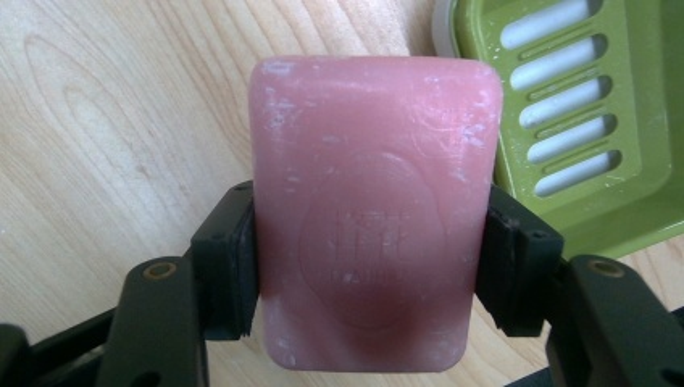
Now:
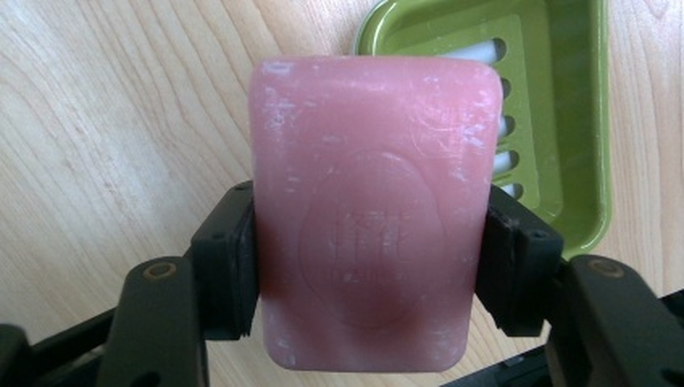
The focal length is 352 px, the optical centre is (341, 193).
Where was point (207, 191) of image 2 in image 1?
hidden
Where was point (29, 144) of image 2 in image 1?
[105, 152]
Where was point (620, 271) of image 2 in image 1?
on the gripper
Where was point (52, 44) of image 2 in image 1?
[122, 45]
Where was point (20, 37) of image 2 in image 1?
[91, 42]
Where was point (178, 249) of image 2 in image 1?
hidden
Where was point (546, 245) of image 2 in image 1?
on the gripper
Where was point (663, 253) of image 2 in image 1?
out of view
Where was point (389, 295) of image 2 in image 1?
moved
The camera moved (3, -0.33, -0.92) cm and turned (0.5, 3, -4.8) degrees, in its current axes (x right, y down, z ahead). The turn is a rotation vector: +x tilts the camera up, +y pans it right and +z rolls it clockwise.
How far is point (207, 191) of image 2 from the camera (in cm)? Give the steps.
Match in image 1: hidden, so can't triangulate
Depth by eye ≈ 17.0 cm
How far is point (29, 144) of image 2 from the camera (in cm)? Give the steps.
Match in image 1: (105, 152)
Lens distortion: small
Without the rotation = (105, 152) rotated by (-0.5, -3, 4.8) degrees = (82, 133)
Shift in x = 82 − 29 = 53 px
Pixels from centre = 82 − 341 = -259 px
Depth = (focal length × move right − pixels from centre × move ahead) / shift = (352 × 3 − (-259) × (-0.92)) / 53 = (1056 − 238.28) / 53 = 817.72 / 53 = 15.4 cm
